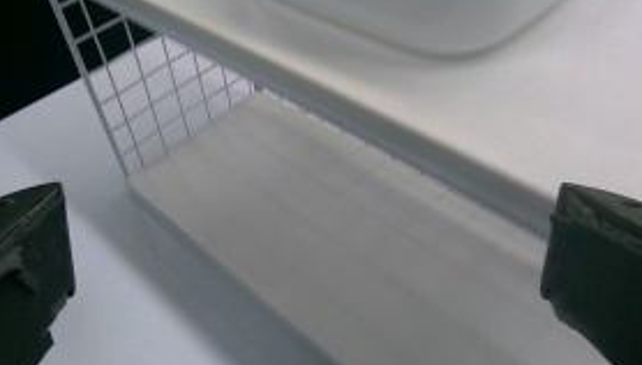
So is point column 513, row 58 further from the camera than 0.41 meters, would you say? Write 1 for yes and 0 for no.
0
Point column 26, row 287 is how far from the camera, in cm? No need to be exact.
7 centimeters
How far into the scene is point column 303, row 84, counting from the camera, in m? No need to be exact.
0.17 meters
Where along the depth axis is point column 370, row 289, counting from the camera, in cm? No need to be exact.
32 centimeters
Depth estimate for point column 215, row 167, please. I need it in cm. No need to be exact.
40 centimeters
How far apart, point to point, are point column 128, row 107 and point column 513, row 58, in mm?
405 millimeters
